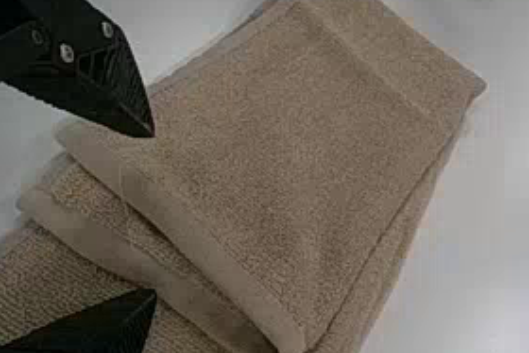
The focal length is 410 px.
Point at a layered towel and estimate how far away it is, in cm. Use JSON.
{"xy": [248, 214], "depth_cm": 23.5}
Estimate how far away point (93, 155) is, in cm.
21.5
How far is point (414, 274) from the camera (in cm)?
26.3
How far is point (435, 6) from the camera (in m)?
0.42
